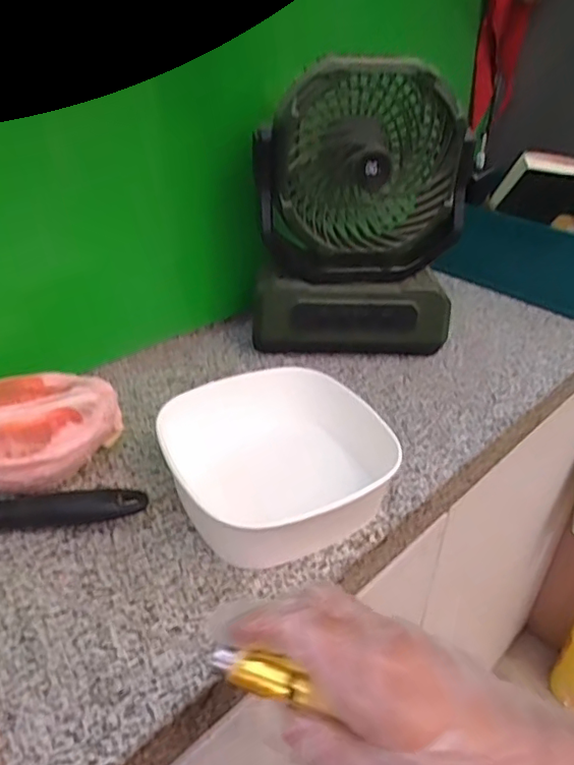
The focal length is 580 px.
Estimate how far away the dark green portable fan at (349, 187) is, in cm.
60.1
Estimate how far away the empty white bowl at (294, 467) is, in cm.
45.8
